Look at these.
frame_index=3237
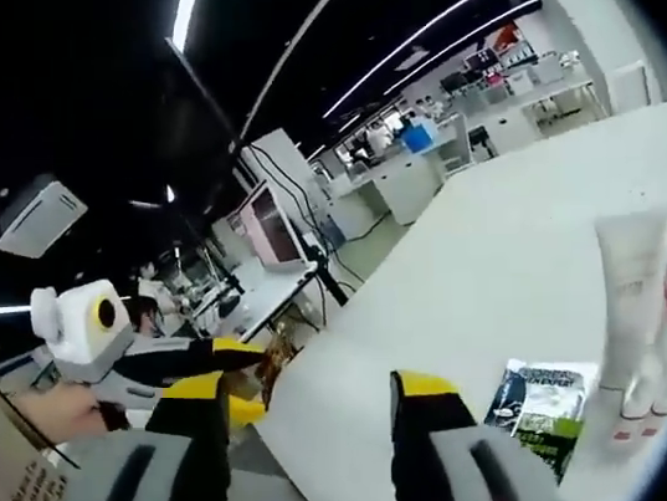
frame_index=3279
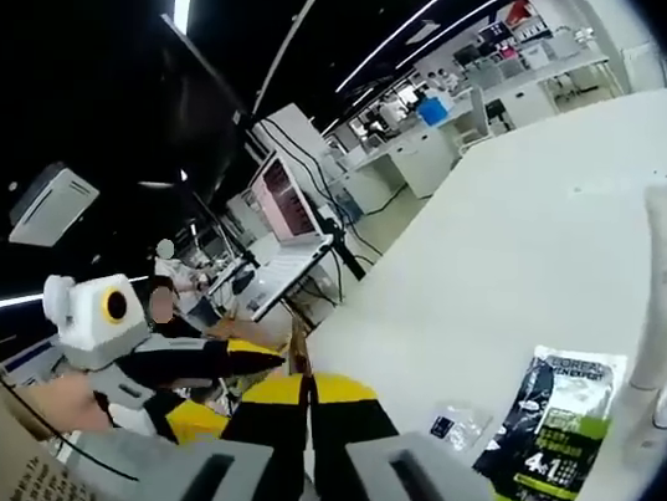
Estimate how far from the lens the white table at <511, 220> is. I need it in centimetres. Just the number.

42.0

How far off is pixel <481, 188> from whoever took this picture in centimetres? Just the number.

61.0

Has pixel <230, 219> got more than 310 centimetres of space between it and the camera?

Yes.

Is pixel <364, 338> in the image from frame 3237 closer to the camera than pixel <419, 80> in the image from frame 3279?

Yes.

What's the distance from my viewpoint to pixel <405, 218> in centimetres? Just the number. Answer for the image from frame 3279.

292.3

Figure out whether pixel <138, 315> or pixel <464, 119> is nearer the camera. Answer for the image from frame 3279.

pixel <138, 315>

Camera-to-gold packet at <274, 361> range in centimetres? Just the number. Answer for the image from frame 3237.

16.4

